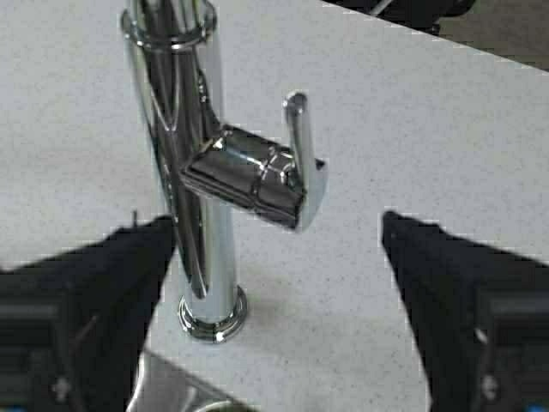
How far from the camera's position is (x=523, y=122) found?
58.0cm

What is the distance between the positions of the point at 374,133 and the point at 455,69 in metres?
0.151

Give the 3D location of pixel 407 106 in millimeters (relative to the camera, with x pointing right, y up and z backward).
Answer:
(119, 93, -588)

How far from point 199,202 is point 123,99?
322 mm

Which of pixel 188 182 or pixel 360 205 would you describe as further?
pixel 360 205

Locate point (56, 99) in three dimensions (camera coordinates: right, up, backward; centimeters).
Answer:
(-24.8, 9.6, -56.5)

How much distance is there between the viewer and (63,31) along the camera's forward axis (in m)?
0.635

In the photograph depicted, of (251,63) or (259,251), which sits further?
(251,63)

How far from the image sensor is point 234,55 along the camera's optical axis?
62.7cm

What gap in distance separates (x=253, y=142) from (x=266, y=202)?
0.031 m

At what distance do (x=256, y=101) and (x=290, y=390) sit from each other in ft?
1.000

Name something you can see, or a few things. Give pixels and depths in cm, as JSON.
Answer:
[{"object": "lever", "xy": [296, 142], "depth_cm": 21.6}]

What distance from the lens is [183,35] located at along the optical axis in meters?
0.218

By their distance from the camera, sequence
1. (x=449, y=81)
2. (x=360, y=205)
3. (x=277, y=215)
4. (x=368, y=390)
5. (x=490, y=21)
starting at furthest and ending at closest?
(x=490, y=21), (x=449, y=81), (x=360, y=205), (x=368, y=390), (x=277, y=215)

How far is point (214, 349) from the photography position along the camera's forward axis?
40.9cm

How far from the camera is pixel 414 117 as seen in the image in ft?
1.897

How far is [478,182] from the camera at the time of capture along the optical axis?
0.525m

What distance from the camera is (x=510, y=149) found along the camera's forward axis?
555mm
